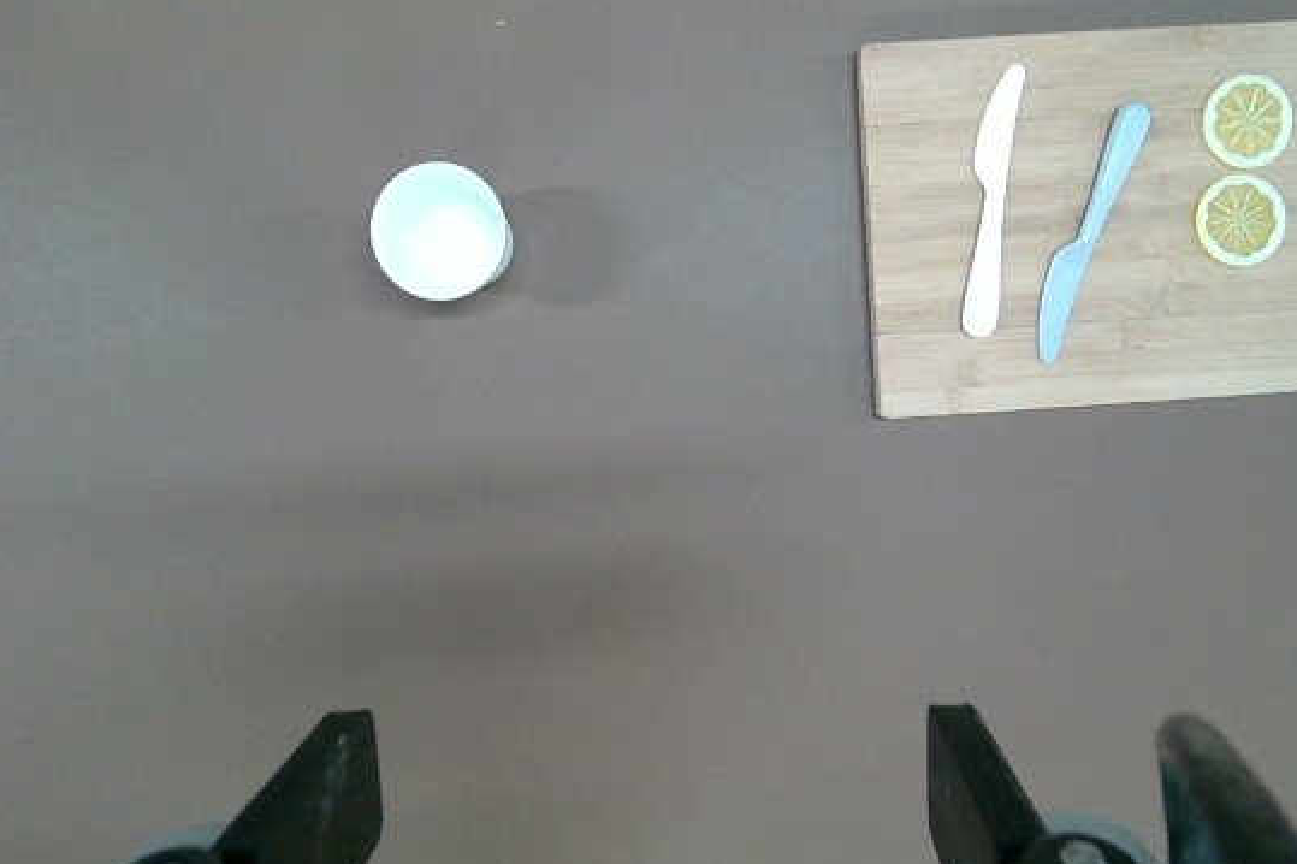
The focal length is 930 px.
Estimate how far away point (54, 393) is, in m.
0.603
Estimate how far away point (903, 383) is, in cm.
59.4
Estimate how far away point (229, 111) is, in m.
0.594
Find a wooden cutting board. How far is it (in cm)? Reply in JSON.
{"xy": [1117, 225], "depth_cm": 59.2}
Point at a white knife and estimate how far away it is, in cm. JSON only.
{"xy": [992, 198], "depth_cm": 58.7}
